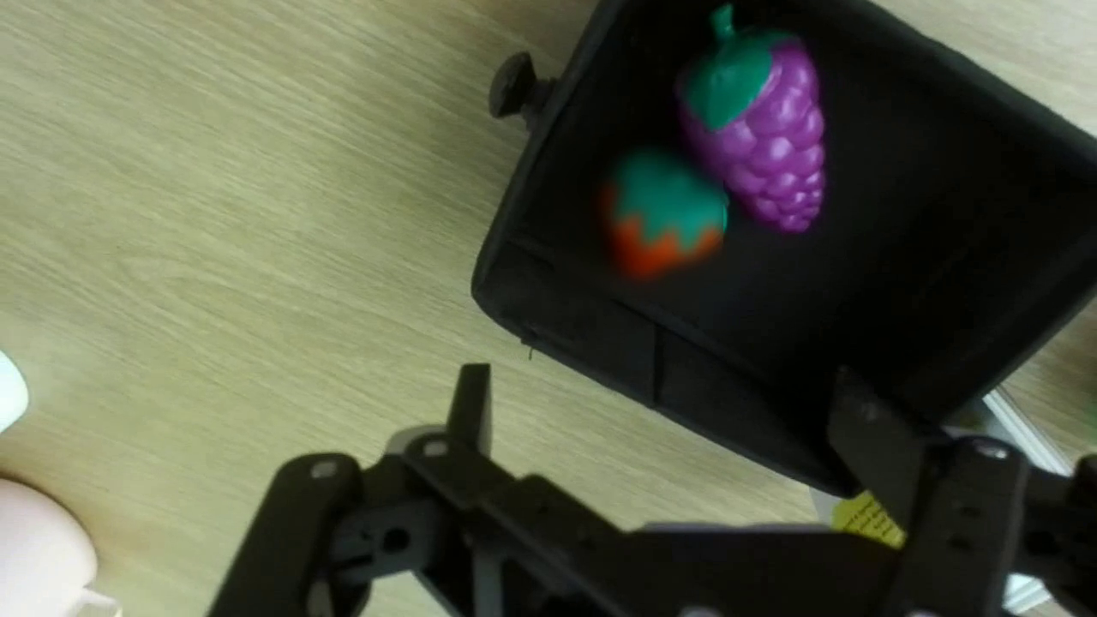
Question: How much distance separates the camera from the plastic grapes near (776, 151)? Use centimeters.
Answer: Close to 19.1 centimeters.

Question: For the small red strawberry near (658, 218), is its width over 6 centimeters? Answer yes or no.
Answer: no

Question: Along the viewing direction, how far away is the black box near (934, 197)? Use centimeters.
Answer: 23.5 centimeters or so.

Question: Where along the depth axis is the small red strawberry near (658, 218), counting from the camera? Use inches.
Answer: About 8.3 inches from the camera.

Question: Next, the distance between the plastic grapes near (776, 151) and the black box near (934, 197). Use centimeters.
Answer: 8.7 centimeters

